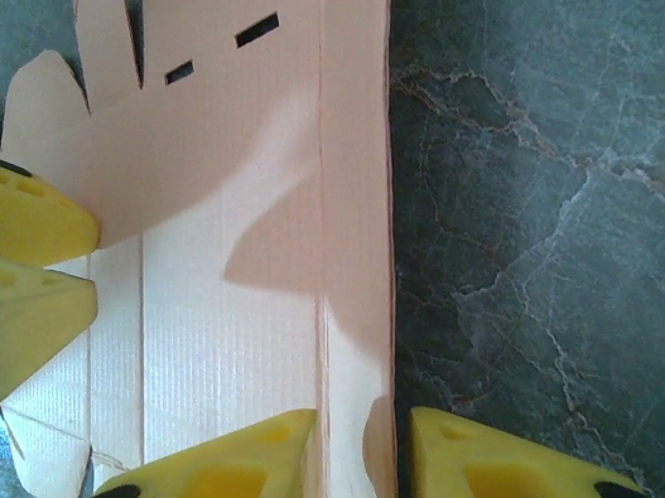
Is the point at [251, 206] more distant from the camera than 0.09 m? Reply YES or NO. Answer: YES
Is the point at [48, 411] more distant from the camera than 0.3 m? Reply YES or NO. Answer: NO
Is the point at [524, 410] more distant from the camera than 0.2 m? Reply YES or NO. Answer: NO
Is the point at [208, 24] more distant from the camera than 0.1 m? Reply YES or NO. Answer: YES
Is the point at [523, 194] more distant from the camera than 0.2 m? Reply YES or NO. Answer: NO
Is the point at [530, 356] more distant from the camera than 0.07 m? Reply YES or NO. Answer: YES
